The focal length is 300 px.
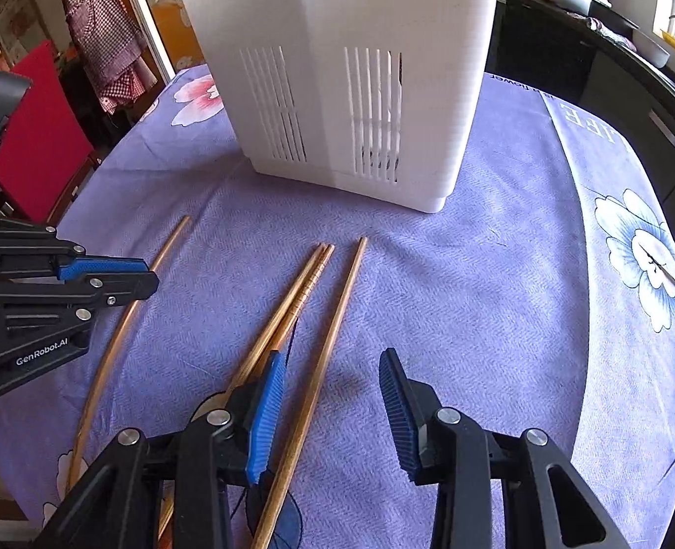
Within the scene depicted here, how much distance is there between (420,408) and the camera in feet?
0.268

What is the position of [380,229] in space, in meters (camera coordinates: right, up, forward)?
(0.024, 0.025, 0.167)

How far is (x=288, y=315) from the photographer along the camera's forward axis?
144 millimetres

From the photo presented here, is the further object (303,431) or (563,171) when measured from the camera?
(563,171)

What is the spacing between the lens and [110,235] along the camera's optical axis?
19.0cm

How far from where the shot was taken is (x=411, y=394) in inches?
3.45

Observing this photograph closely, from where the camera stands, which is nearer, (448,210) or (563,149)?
(448,210)

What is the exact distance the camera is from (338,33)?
0.091m

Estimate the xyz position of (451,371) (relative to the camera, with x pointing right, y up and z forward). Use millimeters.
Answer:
(52, -43, 127)

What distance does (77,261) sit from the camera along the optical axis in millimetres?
117

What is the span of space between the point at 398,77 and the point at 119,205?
235 millimetres

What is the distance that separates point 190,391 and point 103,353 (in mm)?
73

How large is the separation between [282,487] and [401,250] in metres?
0.129

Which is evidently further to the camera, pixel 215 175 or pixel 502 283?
pixel 215 175

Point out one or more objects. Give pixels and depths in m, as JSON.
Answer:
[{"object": "utensil holder", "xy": [351, 74], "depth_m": 0.107}, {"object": "lone chopstick", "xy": [168, 247], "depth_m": 0.174}]

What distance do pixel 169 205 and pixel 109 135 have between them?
2344mm

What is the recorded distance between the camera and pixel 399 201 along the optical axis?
16.9 centimetres

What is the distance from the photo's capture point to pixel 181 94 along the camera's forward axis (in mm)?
302
